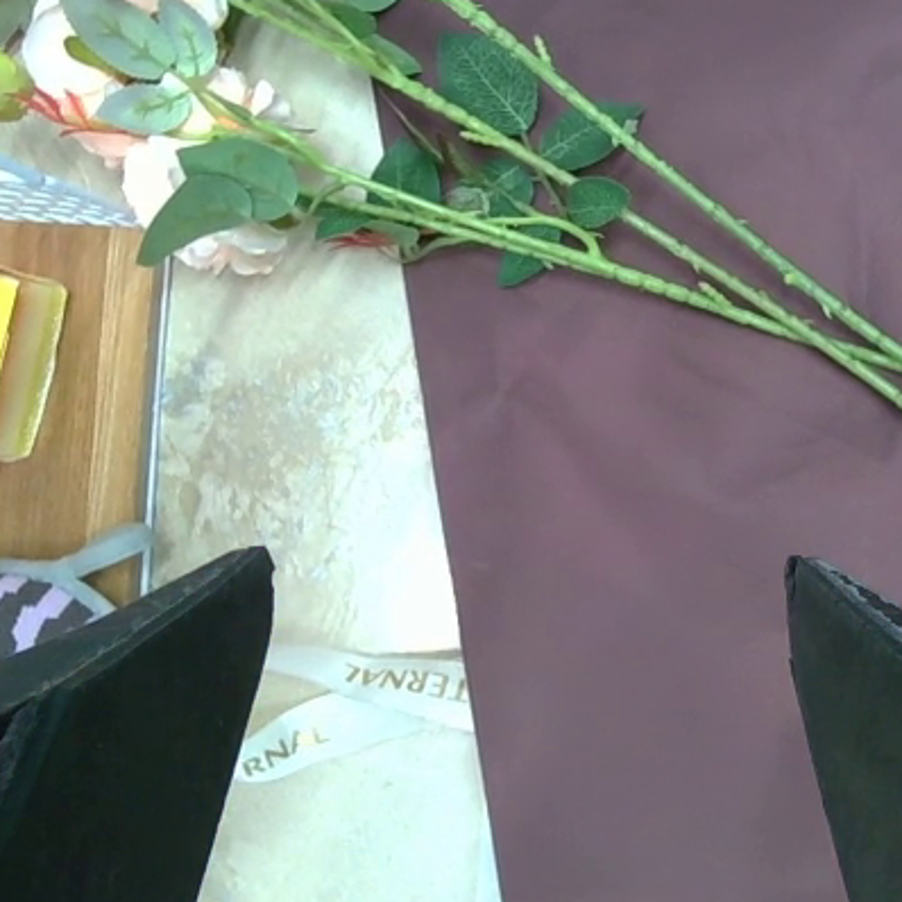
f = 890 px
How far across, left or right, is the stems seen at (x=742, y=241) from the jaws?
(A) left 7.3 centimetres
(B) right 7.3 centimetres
(B)
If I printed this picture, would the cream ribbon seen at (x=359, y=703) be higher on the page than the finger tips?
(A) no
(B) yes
(A)
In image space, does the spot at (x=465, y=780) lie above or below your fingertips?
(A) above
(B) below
(B)
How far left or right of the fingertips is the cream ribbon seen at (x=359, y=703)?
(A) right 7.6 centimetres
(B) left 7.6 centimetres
(B)
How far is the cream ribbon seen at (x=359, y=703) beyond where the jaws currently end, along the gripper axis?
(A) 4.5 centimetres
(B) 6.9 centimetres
(B)
